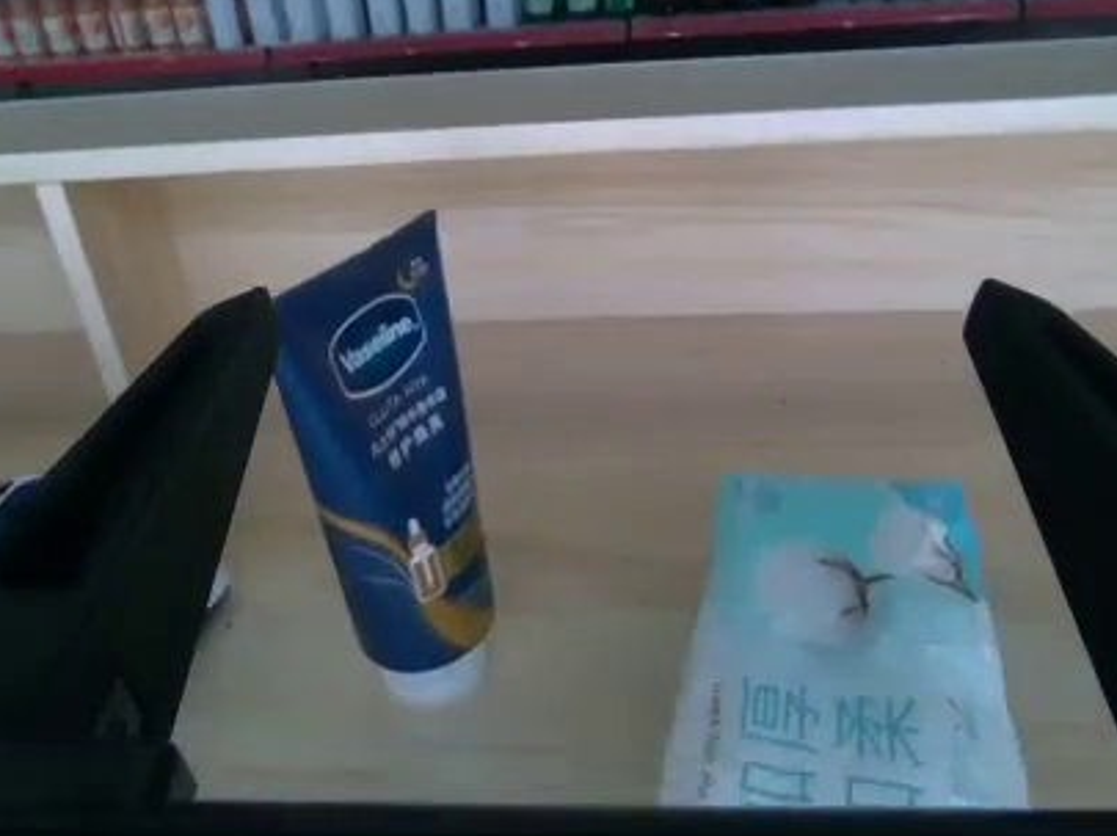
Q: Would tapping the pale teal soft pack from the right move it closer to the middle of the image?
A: yes
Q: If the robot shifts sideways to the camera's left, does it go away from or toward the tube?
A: toward
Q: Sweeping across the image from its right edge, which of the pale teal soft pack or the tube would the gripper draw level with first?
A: the pale teal soft pack
